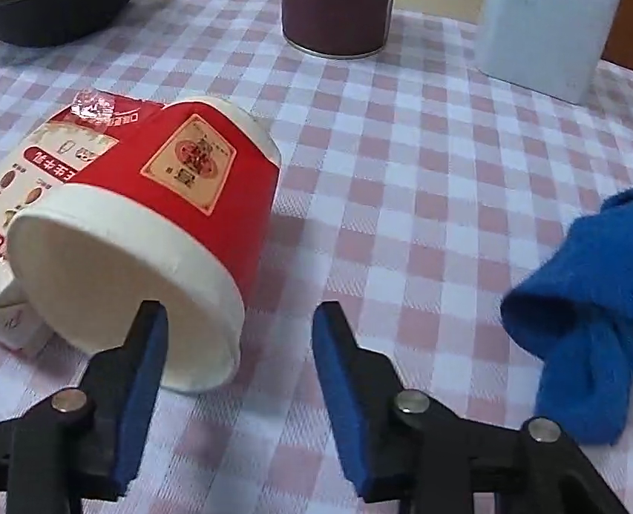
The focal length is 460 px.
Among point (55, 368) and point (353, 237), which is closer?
point (55, 368)

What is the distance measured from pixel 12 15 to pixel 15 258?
208 millimetres

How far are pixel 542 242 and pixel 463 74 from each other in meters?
0.125

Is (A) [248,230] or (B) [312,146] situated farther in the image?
(B) [312,146]

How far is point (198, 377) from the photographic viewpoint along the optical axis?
0.129 meters

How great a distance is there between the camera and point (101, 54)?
24.3 centimetres

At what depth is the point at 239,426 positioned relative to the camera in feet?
0.439

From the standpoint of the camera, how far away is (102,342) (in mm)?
131

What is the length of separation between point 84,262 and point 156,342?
0.097ft

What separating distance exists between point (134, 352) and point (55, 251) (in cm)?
3.7

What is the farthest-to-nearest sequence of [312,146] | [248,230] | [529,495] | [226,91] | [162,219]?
1. [226,91]
2. [312,146]
3. [248,230]
4. [162,219]
5. [529,495]

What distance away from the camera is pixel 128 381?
8.1 cm

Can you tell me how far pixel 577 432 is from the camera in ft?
0.377

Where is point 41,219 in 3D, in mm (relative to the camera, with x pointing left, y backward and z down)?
(63, -91, -7)

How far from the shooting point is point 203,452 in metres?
0.128

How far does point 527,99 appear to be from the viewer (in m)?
0.243

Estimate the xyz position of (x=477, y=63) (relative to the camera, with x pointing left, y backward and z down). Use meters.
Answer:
(-0.105, -0.255, -0.116)

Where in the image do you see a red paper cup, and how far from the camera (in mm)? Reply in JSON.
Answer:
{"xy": [174, 197], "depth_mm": 107}

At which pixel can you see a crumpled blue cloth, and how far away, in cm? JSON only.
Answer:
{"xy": [619, 294], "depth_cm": 12.0}
